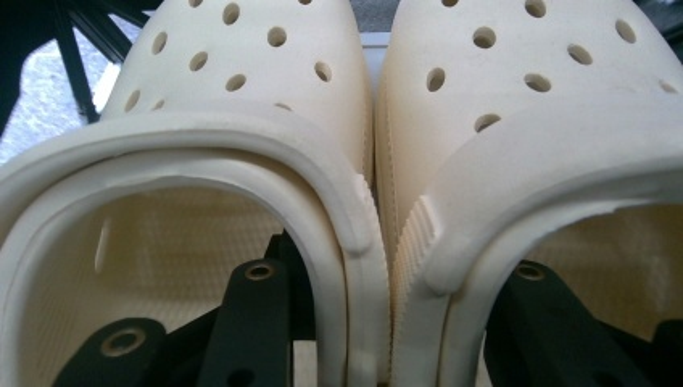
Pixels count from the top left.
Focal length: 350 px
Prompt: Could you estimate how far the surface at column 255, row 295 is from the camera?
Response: I'd estimate 0.07 m.

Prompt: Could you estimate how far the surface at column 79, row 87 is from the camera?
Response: I'd estimate 1.33 m.

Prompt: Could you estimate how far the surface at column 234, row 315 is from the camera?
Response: I'd estimate 0.06 m.

